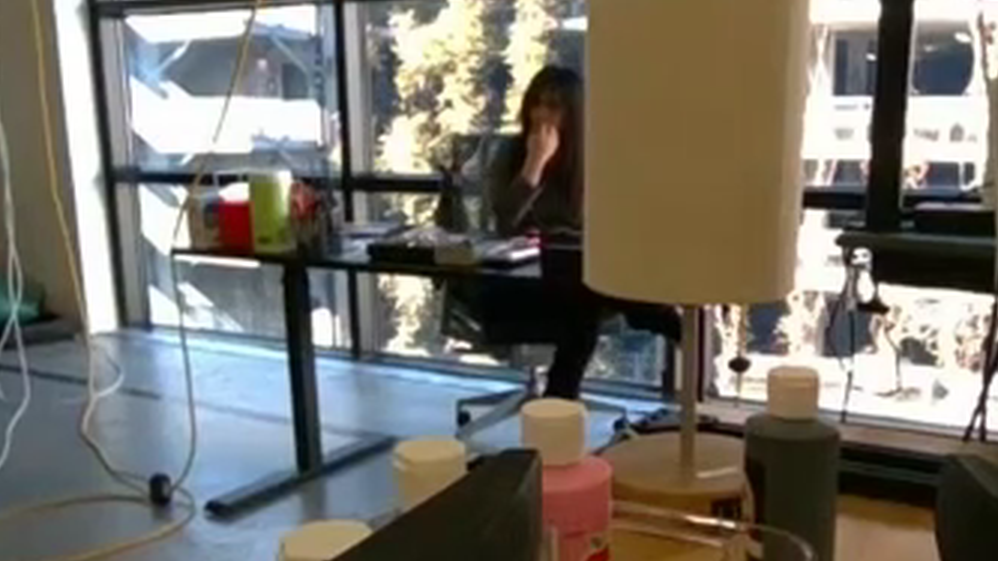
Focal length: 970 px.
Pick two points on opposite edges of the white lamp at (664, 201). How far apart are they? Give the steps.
Real span ≈ 14.7 cm
Endpoints: (585, 200), (797, 203)
Span in pixels = sqrt((797 - 585)^2 + (203 - 200)^2) = 212 px
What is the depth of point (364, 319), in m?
4.182
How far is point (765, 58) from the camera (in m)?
0.620
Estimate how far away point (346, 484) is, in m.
2.988
